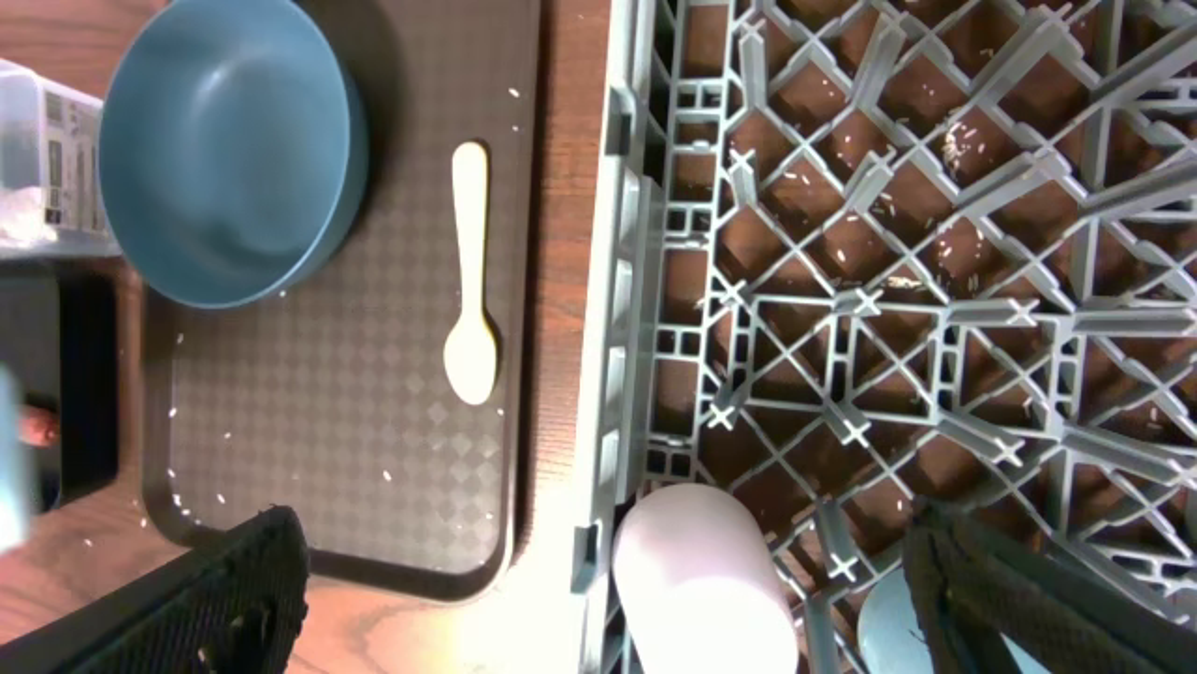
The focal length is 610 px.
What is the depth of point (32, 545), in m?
0.499
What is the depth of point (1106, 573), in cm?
27.2
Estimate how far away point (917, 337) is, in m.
0.303
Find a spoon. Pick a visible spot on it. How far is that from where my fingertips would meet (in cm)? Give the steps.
Where the fingertips would meet: pixel (591, 557), depth ≈ 9.5 cm
Spoon: pixel (472, 358), depth ≈ 37.5 cm
Forward = object depth - fingertip depth = 37.5 - 9.5 = 28.0 cm
Right of the fingertips ≈ -7.4 cm
Down from the fingertips ≈ -2.0 cm
Total distance = √(forward² + right² + down²) = √(28.0² + (-7.4)² + (-2.0)²) = 29.0 cm
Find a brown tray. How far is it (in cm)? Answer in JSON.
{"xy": [309, 418], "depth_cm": 41.6}
